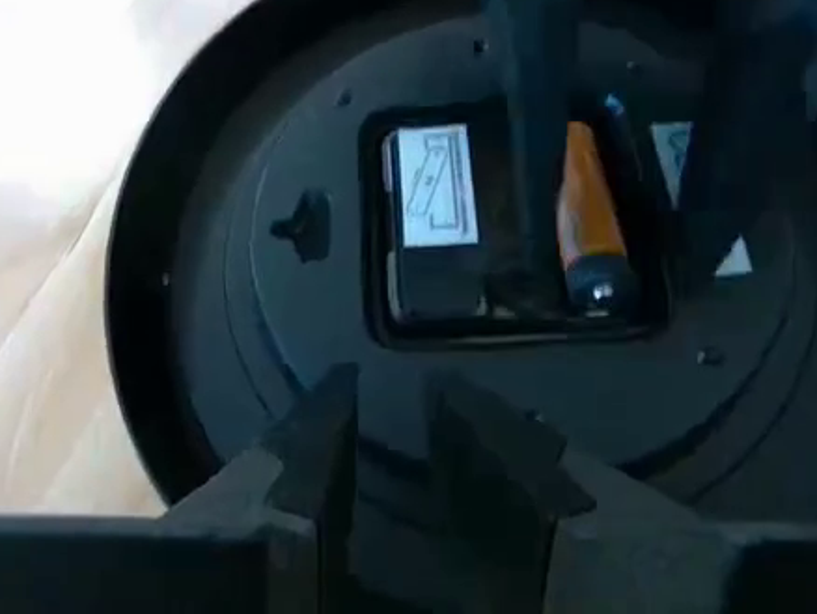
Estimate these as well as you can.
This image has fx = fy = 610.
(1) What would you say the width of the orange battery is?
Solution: 13mm
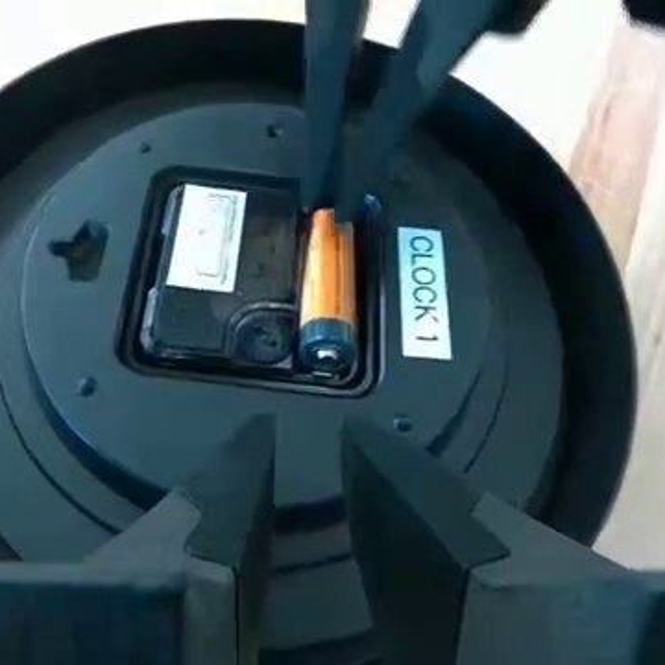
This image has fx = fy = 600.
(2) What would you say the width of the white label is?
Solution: 13mm
